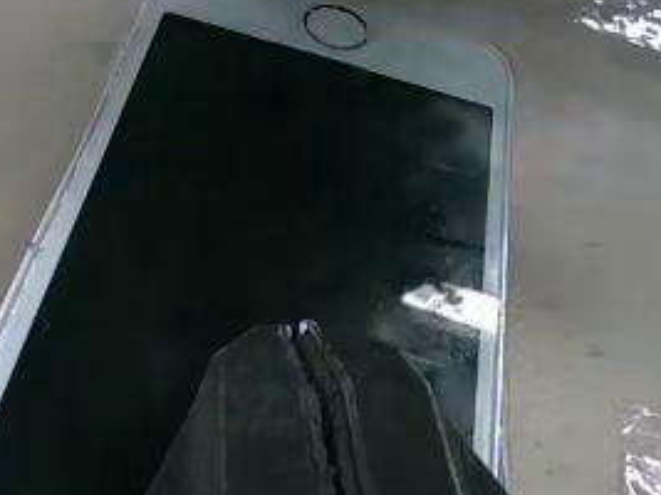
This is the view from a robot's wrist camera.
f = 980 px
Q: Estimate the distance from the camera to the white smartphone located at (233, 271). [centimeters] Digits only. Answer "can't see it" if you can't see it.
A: 12
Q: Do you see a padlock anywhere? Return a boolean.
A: False
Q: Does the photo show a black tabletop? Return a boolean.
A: False
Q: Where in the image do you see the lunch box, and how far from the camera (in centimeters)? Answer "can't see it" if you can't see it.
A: can't see it
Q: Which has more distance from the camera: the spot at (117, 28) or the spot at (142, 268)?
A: spot at (117, 28)
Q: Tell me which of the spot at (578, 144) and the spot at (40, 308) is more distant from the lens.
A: spot at (578, 144)
